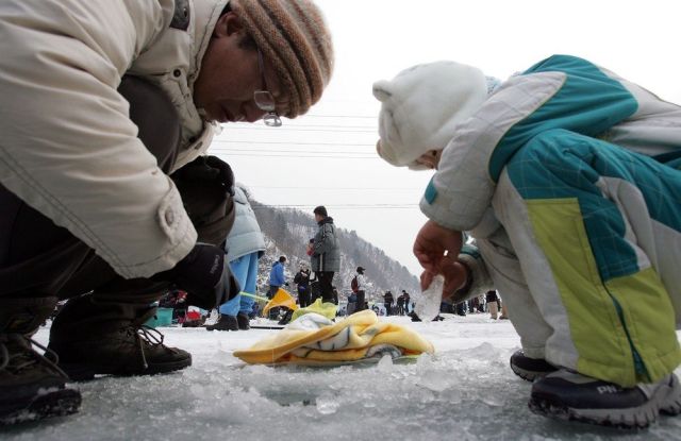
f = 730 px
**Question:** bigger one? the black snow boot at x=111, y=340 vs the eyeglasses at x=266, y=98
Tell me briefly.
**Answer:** The black snow boot is the larger one.

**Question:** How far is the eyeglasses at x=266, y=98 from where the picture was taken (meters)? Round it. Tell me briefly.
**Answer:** The camera is 1.4 metres from the eyeglasses at x=266, y=98.

